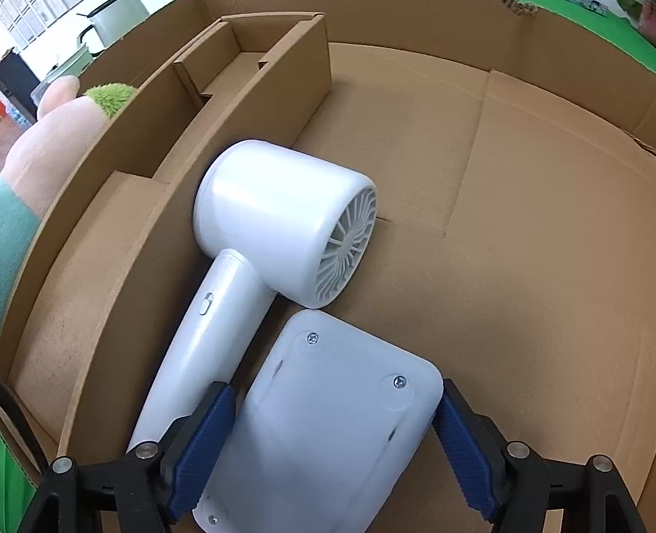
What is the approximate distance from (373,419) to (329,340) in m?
0.03

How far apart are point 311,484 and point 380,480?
0.03 meters

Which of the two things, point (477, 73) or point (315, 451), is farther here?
point (477, 73)

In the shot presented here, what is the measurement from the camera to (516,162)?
0.17 meters

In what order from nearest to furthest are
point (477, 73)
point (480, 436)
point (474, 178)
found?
point (480, 436)
point (474, 178)
point (477, 73)

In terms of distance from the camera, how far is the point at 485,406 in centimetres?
12.4

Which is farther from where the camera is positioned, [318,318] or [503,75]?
[503,75]

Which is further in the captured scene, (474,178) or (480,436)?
(474,178)

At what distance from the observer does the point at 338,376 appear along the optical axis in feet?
0.36

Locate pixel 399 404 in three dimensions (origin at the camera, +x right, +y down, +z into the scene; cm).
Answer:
(2.6, 4.9, 10.4)

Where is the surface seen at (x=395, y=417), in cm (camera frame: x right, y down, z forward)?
(2.4, 5.3, 10.3)

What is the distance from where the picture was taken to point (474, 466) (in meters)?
0.07

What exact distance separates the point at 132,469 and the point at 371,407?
0.08 m

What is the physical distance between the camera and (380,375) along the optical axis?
109mm

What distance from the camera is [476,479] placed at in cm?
7.1

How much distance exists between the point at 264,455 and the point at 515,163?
0.21 metres

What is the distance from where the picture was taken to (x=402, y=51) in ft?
0.76

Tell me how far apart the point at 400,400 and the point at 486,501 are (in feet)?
0.16

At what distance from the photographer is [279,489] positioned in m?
0.10

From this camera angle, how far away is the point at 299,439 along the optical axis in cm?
10.4

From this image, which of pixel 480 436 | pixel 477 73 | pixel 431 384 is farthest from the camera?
pixel 477 73

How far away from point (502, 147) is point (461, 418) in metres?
0.17

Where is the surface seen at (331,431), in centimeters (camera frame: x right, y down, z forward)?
(0.1, 5.9, 10.4)
